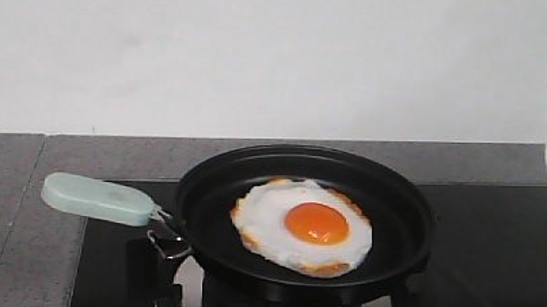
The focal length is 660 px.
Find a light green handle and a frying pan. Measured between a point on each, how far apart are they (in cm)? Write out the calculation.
Light green handle: at (69, 193), depth ≈ 37.4 cm
Frying pan: at (398, 213), depth ≈ 44.8 cm
Gap in the image plane ≈ 20.6 cm
Depth gap = 44.8 - 37.4 = 7.4 cm
Straight-line distance = √(gap in the image plane² + depth gap²) = √(20.6² + 7.4²) = 21.9 cm
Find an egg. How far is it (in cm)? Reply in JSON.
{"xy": [302, 224], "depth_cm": 42.3}
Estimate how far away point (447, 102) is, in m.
0.702
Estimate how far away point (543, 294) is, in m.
0.489
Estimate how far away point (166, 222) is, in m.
0.403
